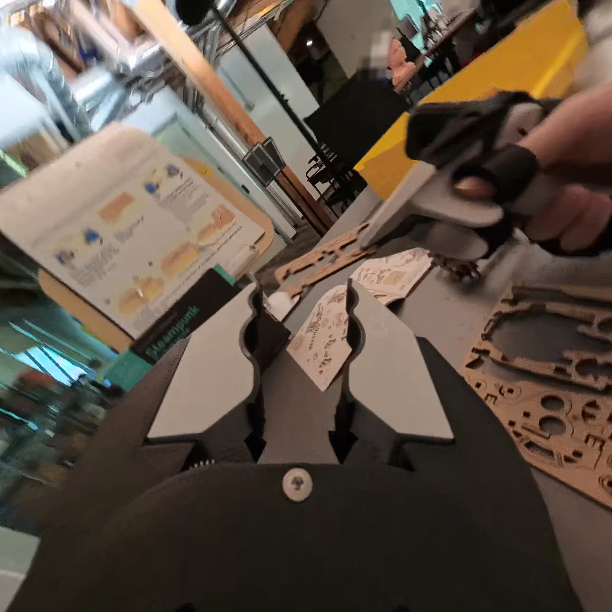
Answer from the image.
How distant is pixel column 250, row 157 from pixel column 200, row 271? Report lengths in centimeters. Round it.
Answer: 238 cm
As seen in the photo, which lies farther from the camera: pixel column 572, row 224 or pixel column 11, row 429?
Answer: pixel column 11, row 429
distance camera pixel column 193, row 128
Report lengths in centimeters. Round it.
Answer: 366 cm
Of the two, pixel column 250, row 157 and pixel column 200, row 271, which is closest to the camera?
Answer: pixel column 200, row 271
